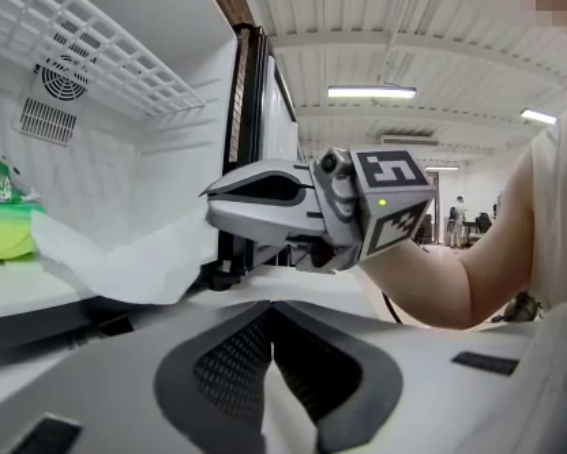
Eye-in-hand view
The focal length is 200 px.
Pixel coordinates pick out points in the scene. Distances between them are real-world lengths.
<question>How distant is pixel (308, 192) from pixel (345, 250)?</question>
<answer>5.6 centimetres.</answer>
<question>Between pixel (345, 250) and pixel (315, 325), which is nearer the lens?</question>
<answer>Pixel (315, 325).</answer>
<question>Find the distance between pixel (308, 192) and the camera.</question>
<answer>17.4 centimetres.</answer>
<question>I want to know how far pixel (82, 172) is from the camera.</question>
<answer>21.2 centimetres.</answer>
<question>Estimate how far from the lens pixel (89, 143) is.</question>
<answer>21.5 centimetres.</answer>
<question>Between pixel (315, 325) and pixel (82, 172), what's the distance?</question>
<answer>34.4 centimetres.</answer>
